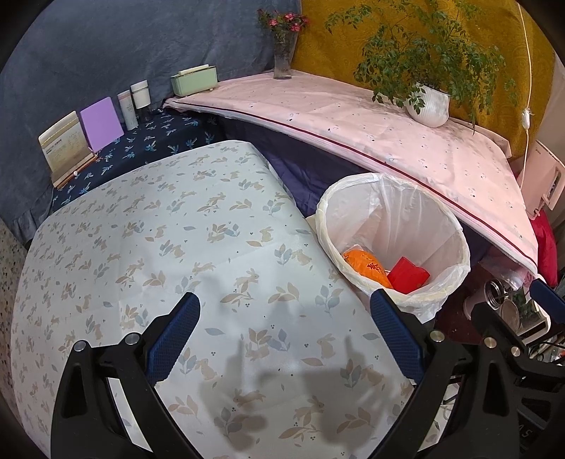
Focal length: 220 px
How far into the scene is the point at x=304, y=107, counting from the camera? (Unit: meters)
Answer: 0.56m
Estimate the camera's range to the point at x=383, y=291. (Unit: meters)
Answer: 0.10m
Is the point at x=427, y=86 nearer to the camera than the point at x=231, y=329, or the other way round?
Answer: the point at x=231, y=329
Straight-line distance, the point at x=192, y=227 to the point at x=304, y=107? (Unit: meters)
Answer: 0.48m
